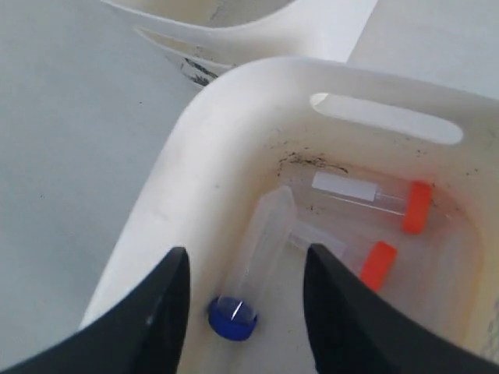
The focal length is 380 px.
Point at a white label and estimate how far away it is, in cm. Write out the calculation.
Location: (362, 190)
Edge pixels: (314, 179), (375, 193)
Size in the image = √((375 − 314)² + (193 − 179)²) = 63 px
Actual size ≈ 4.7 cm
Distance from the camera = focal length × actual size ÷ size in the image = 380 × 4.7 ÷ 63 = 28.3 cm
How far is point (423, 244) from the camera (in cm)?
27.7
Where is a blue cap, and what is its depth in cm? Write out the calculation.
Location: (236, 329)
Edge pixels: (209, 309), (254, 328)
Size in the image = √((254 − 209)² + (328 − 309)²) = 49 px
Actual size ≈ 3.6 cm
Distance from the camera = focal length × actual size ÷ size in the image = 380 × 3.6 ÷ 49 = 27.9 cm
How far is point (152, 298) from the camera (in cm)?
8.4
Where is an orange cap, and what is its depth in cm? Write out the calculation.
Location: (378, 264)
Edge pixels: (366, 260), (388, 271)
Size in the image = √((388 − 366)² + (271 − 260)²) = 25 px
Actual size ≈ 1.6 cm
Distance from the camera = focal length × actual size ÷ size in the image = 380 × 1.6 ÷ 25 = 24.3 cm
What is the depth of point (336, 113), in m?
0.230
